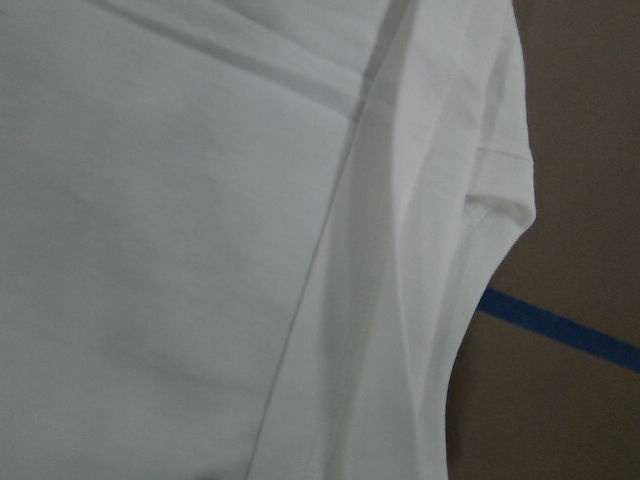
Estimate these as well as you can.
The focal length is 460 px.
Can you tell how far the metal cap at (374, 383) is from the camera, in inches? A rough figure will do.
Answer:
metal cap not found
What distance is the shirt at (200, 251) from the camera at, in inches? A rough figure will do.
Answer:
6 inches
